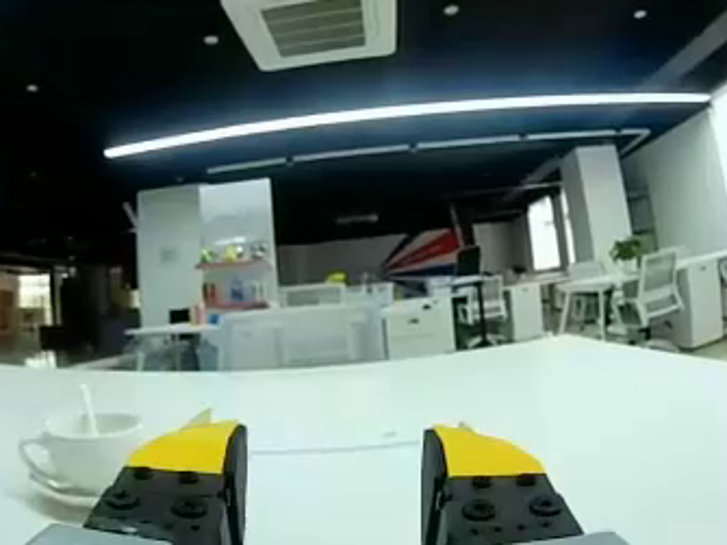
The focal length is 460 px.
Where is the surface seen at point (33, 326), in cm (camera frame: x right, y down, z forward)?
(-389.6, 78.7, 443.9)

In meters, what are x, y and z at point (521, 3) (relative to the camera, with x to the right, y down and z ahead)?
(1.073, -1.709, 2.488)

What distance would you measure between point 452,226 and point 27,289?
5209mm

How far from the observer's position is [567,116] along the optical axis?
14.953 feet

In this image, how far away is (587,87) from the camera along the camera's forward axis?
12.499 ft

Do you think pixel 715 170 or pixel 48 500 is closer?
pixel 48 500

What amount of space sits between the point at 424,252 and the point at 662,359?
4.637 m

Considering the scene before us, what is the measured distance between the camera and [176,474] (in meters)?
0.082

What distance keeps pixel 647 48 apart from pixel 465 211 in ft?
9.325

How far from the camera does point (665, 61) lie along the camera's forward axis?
329.2cm

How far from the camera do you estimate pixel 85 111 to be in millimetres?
3138

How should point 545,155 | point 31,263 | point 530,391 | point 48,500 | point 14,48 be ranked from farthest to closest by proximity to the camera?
point 545,155 > point 31,263 > point 14,48 > point 530,391 > point 48,500

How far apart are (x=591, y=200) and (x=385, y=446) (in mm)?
5845

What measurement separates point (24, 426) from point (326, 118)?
12.554 feet

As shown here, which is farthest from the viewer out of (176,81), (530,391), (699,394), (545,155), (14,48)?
(545,155)

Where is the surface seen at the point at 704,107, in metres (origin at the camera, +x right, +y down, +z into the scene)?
(4.172, -1.793, 4.140)

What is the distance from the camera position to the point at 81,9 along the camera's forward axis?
196.0 cm

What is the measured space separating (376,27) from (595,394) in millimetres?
2523

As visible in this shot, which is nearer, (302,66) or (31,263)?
(302,66)

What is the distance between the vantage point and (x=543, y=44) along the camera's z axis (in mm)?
3014

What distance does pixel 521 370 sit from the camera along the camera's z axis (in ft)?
2.573

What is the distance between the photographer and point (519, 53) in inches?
123.15

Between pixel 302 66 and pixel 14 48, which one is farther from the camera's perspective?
pixel 302 66
